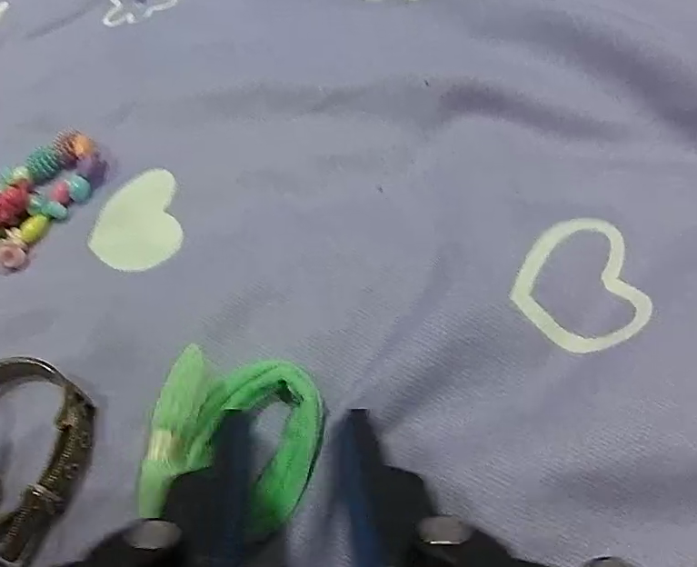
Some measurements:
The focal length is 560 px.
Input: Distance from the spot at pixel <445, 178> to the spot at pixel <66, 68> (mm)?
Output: The distance separating the spot at pixel <66, 68> and the spot at pixel <445, 178> is roughly 196 millimeters.
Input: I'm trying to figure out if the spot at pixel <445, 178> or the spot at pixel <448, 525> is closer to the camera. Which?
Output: In this photo, of the spot at pixel <445, 178> and the spot at pixel <448, 525>, the one closer to the camera is the spot at pixel <448, 525>.
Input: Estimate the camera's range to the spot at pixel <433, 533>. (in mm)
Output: The picture puts the spot at pixel <433, 533> at a depth of 81 millimeters.
